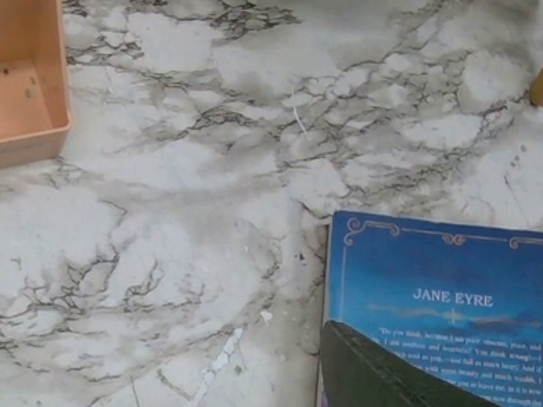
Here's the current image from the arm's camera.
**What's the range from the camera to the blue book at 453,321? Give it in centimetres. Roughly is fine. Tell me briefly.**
Maybe 36 cm.

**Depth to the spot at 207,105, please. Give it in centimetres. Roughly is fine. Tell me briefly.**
Roughly 39 cm.

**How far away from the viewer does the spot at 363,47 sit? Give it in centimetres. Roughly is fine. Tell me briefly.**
Around 46 cm.

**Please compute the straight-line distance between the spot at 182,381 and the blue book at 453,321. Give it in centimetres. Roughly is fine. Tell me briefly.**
The distance is about 16 cm.

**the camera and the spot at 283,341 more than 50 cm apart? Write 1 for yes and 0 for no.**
0

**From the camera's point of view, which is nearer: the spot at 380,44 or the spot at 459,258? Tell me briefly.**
The spot at 459,258, it seems.

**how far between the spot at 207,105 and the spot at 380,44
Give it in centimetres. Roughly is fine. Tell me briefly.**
The distance is about 15 cm.

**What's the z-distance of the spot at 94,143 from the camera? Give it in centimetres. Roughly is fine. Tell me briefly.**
The spot at 94,143 sits about 35 cm away.

